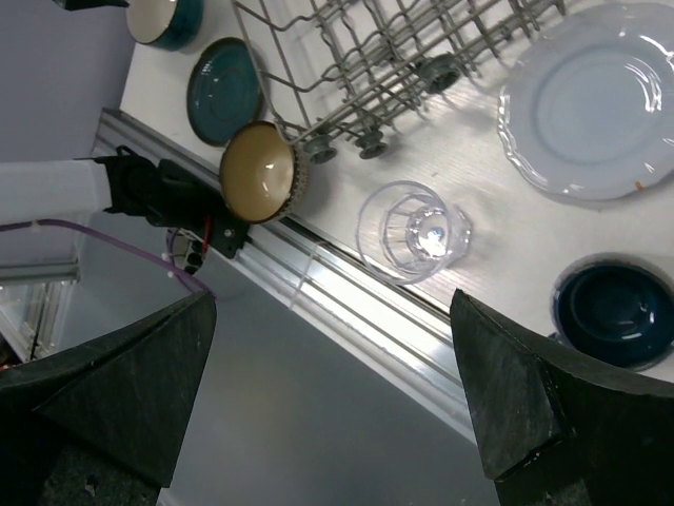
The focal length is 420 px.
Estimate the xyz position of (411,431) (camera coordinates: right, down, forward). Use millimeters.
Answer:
(68, 188, 428)

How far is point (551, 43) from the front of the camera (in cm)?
34.2

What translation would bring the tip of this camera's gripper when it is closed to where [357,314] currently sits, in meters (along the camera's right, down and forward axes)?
(0.018, 0.052, 0.309)

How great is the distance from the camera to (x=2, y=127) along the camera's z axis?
1.996 ft

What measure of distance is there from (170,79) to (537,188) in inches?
21.31

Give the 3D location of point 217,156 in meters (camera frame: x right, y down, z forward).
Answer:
(-0.177, -0.129, 0.568)

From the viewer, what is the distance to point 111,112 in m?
0.698

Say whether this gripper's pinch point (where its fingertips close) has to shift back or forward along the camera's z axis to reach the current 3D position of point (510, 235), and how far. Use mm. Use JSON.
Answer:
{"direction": "forward", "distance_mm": 225}

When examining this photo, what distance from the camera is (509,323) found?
11.1 cm

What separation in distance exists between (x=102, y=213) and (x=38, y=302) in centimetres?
31.2

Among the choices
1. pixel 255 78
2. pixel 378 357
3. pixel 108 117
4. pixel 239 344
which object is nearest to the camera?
pixel 378 357

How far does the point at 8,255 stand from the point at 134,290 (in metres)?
0.235

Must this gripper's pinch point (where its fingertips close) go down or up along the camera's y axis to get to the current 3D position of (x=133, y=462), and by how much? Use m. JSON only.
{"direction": "down", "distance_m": 0.030}

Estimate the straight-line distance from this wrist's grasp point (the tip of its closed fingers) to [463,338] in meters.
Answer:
0.047

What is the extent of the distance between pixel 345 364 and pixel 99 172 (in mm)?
335

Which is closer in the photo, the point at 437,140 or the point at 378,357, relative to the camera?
the point at 437,140

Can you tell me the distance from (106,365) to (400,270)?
1.193 feet

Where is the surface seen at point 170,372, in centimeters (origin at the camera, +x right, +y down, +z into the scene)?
(-4.8, 3.4, 11.3)

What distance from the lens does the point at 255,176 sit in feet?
1.620

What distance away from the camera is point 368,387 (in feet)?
1.486

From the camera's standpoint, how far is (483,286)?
38.8cm

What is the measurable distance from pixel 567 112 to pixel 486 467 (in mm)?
321

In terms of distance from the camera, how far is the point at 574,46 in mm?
334

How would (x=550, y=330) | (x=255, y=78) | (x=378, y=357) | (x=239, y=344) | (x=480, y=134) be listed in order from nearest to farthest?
1. (x=550, y=330)
2. (x=480, y=134)
3. (x=378, y=357)
4. (x=255, y=78)
5. (x=239, y=344)

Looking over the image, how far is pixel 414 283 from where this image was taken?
0.425 metres

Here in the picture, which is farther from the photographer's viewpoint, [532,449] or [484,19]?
[484,19]

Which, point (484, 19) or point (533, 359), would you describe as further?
point (484, 19)
